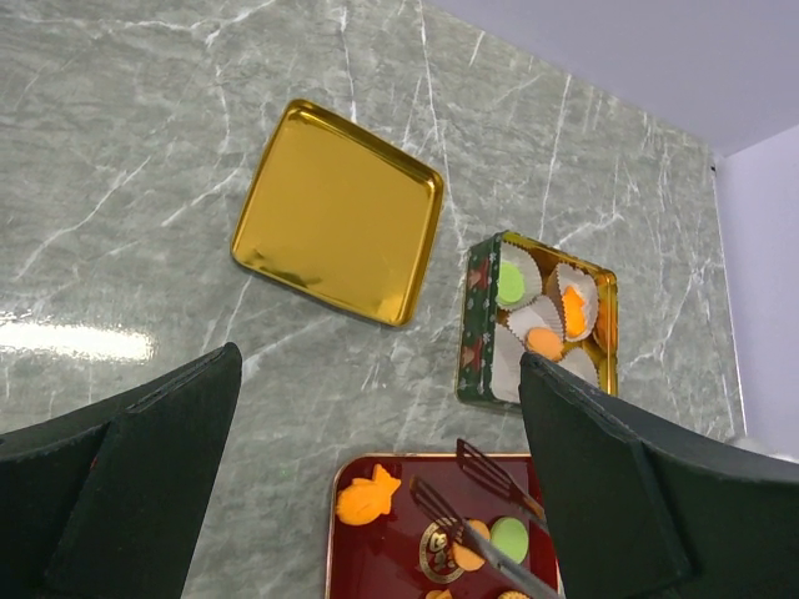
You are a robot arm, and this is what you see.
**Question:** If this photo were mirrored side-to-side, on which side of centre would the green tin @ (539, 318) be: right or left?
**Answer:** left

**Question:** Turn the image a quarter turn anticlockwise: which of the orange fish or the gold lid is then nearer the left-hand edge?
**Answer:** the gold lid

**Question:** If the robot collected items in top-down order as shown in the photo, which of the orange fish or the gold lid would be collected earlier?
**Answer:** the gold lid

